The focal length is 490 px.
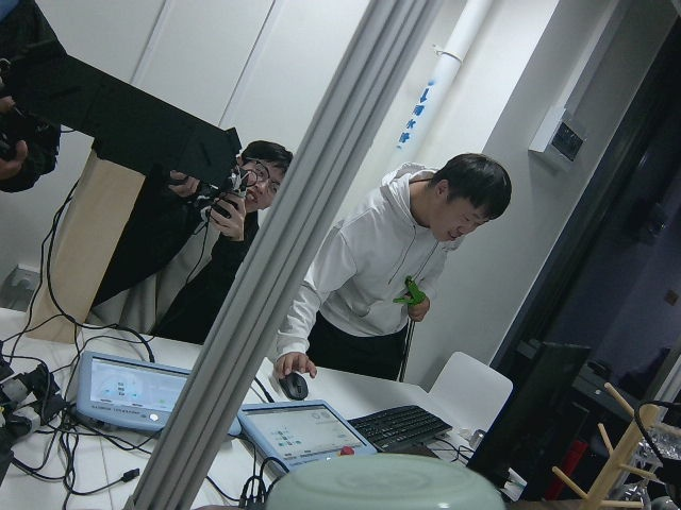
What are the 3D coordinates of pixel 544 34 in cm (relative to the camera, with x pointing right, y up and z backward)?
(96.0, 105.7, -233.3)

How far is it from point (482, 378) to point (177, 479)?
2.225m

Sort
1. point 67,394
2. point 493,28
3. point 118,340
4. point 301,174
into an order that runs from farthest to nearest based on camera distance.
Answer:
point 493,28, point 118,340, point 67,394, point 301,174

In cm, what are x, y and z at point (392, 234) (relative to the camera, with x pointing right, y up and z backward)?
(15.9, 7.4, -154.1)

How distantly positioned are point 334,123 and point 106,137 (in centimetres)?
64.2

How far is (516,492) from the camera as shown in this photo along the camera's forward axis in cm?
123.3

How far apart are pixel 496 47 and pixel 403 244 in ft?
4.928

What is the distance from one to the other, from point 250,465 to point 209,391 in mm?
455

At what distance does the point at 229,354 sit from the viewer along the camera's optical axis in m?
0.528

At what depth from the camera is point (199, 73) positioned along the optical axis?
7.047 feet

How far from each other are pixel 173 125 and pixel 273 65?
1441mm

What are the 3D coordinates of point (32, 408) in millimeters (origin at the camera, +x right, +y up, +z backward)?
(-479, -234, -765)

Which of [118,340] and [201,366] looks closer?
[201,366]

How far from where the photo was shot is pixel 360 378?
1632 mm

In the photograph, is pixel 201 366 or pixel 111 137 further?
pixel 111 137

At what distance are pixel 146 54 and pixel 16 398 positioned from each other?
1674 mm

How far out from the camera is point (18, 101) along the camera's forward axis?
2.807ft

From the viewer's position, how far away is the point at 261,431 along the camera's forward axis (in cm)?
100.6

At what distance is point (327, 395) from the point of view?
54.25 inches

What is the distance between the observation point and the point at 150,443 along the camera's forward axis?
85.0 cm

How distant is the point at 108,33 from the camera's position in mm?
1939

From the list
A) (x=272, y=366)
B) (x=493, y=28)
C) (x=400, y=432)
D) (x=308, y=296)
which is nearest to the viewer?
(x=400, y=432)

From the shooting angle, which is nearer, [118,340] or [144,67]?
[118,340]
